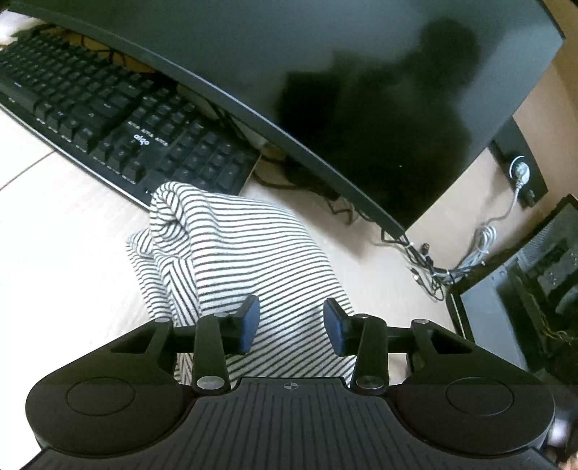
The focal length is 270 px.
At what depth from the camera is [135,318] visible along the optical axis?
0.156 meters

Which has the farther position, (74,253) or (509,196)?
(509,196)

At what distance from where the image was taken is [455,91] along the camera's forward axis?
20.2 centimetres

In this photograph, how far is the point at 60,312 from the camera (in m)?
0.121

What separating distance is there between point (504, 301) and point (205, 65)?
0.631 m

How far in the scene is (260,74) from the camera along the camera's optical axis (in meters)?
0.216

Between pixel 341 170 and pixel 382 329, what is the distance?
20.4cm

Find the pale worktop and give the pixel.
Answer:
(54,253)

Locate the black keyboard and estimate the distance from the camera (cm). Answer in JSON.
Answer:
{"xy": [108, 119], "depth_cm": 19.4}

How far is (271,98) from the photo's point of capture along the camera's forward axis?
229mm

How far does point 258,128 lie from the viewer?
9.75 inches

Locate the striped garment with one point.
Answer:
(235, 267)

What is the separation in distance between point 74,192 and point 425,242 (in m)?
0.619

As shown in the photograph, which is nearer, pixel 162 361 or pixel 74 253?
pixel 162 361

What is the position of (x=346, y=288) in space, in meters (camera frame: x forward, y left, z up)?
(0.333, -0.074, -0.061)

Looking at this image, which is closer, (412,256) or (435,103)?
(435,103)

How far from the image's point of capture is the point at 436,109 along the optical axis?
0.217 metres

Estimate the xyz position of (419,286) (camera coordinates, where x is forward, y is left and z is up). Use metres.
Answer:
(0.497, -0.268, -0.093)

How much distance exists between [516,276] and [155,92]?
2.311 ft

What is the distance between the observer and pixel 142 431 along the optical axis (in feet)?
0.134
